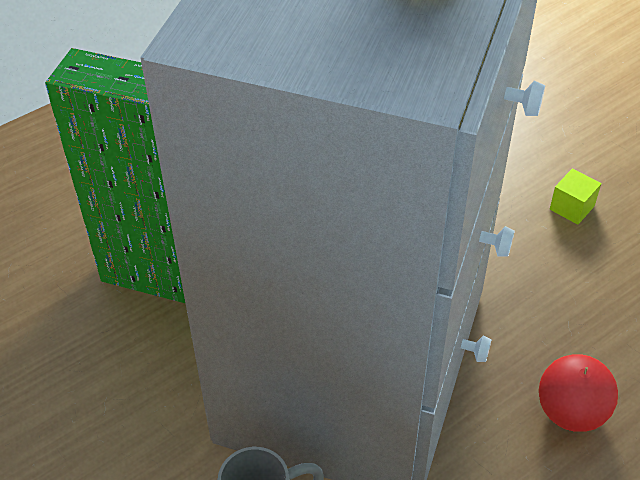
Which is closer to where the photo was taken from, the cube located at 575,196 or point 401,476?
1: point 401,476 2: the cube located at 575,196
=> 1
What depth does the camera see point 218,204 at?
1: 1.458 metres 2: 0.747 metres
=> 2
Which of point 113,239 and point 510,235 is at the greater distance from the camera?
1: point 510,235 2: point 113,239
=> 2
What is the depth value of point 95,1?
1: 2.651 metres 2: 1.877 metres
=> 1
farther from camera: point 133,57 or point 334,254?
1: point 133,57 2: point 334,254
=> 1
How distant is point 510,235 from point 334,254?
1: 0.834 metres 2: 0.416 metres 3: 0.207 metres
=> 3
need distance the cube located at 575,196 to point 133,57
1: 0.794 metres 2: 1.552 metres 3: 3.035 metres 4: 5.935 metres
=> 2
